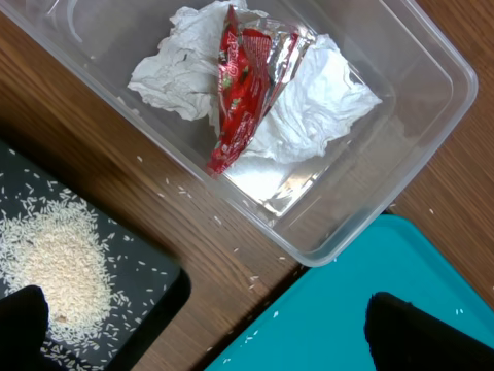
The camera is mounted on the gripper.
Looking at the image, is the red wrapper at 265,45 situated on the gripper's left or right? right
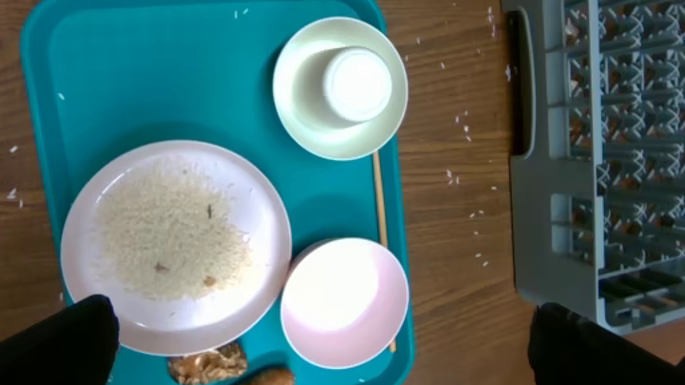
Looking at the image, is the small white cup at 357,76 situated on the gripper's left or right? right
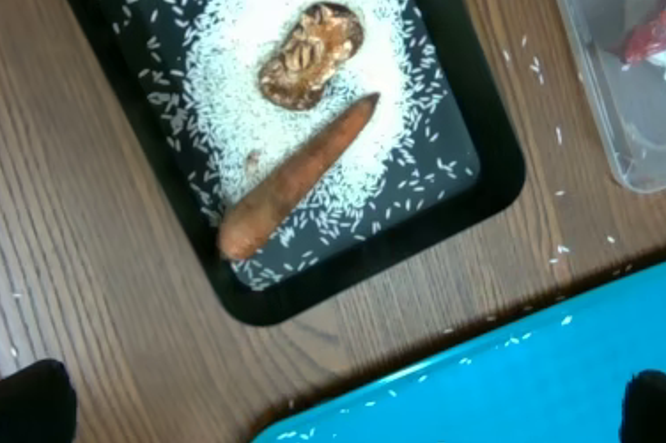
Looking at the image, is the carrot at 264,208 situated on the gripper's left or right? left
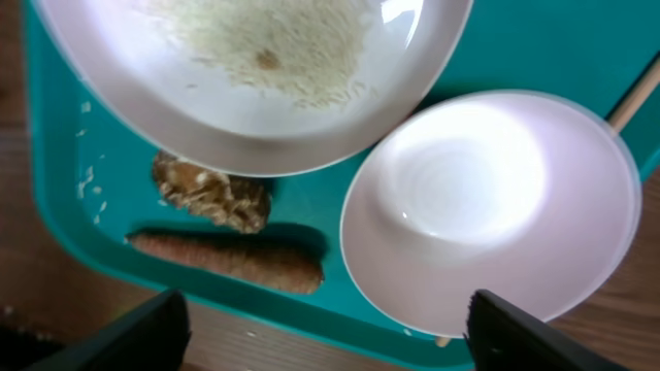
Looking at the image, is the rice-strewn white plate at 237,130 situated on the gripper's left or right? left
